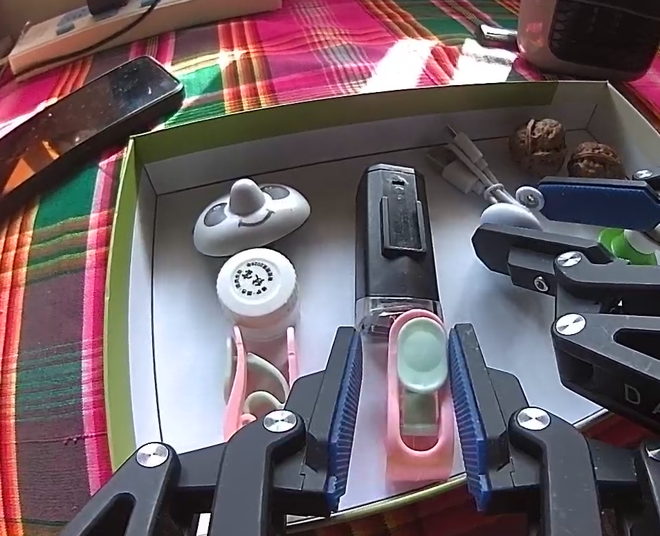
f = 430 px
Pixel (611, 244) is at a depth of 0.146 m.
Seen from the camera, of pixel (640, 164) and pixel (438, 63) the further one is pixel (438, 63).
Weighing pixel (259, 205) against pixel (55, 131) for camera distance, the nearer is pixel (259, 205).
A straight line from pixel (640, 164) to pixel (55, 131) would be 0.326 m long.
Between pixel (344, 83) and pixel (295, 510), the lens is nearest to pixel (295, 510).
